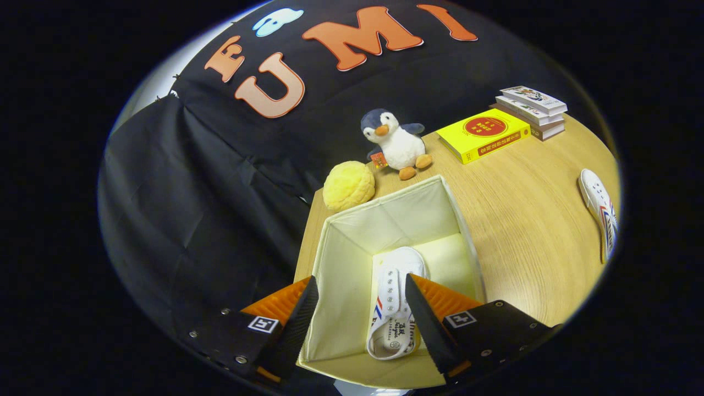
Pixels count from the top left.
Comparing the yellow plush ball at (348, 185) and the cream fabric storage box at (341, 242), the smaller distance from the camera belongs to the cream fabric storage box.
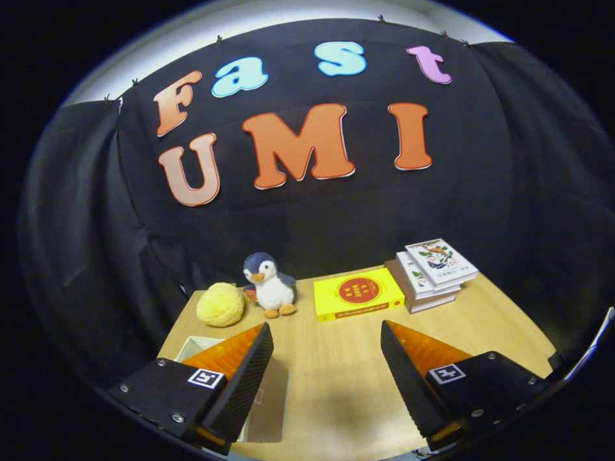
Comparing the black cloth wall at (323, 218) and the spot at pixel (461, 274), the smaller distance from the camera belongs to the spot at pixel (461, 274).
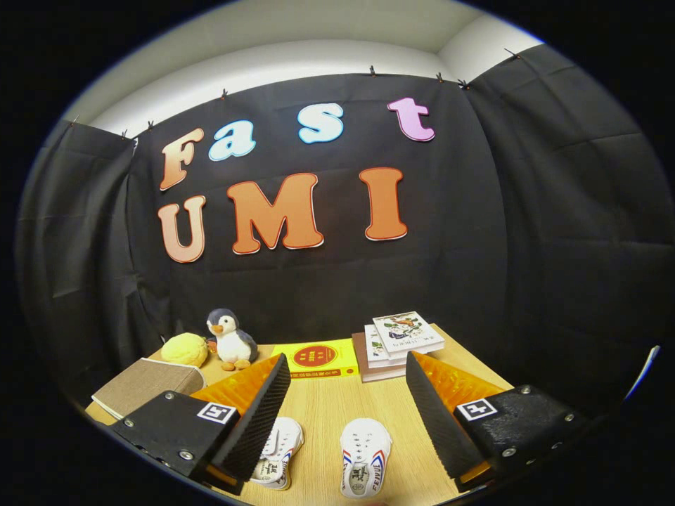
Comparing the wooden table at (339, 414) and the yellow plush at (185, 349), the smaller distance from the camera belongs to the wooden table.
